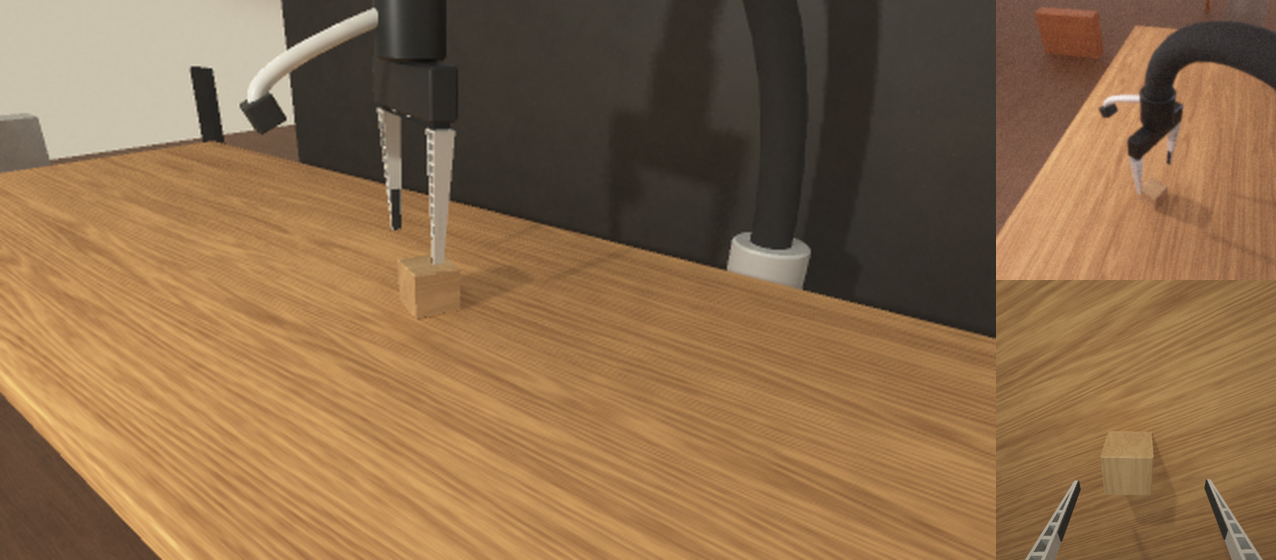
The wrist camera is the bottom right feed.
What's the approach-axis offset to the cube from the fingertips? In mm, please. Roughly is fine. Leave out the unit.
=> 16
What's the planar correction from the current tool axis to the cube? In mm, please. Roughly is fine. Leave out the unit. Positive means right and up.
=> (-13, 9)
